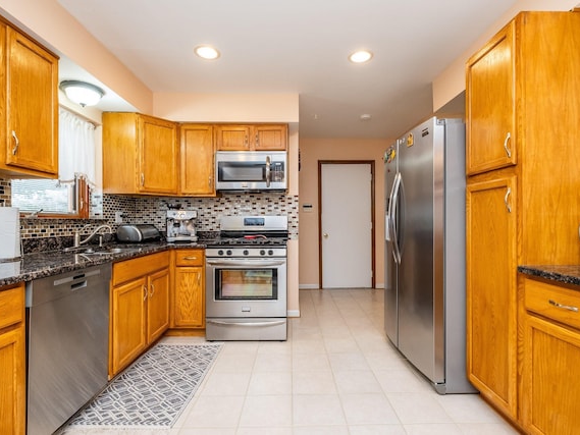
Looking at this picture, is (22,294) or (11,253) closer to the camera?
(22,294)

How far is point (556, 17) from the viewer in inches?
57.6

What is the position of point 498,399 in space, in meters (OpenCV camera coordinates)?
(1.10, 0.96, 1.60)

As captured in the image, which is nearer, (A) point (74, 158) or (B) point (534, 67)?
(B) point (534, 67)

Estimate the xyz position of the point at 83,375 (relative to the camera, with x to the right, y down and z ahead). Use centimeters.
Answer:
(-115, 88, 163)

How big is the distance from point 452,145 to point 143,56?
245cm

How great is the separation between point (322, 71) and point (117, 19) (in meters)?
1.61

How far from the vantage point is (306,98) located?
325 cm

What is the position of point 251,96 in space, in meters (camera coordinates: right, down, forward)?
(-0.41, -1.28, 3.15)

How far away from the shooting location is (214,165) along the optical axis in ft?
10.4

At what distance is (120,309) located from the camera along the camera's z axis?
202cm

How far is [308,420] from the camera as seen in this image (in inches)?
65.9

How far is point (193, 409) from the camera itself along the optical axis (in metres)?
1.76

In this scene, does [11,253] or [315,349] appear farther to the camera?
[315,349]

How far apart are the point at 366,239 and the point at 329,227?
635mm

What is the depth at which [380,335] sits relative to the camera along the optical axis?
2.92m

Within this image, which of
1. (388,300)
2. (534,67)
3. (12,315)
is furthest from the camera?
(388,300)

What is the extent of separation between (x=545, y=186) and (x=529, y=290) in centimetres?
50

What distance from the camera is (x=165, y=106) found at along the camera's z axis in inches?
122

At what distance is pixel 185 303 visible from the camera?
2.84 metres

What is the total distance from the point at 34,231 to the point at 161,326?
1243 millimetres

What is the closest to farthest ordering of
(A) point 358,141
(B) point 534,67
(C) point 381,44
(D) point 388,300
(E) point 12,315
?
(E) point 12,315 → (B) point 534,67 → (C) point 381,44 → (D) point 388,300 → (A) point 358,141

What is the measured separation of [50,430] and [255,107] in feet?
9.52
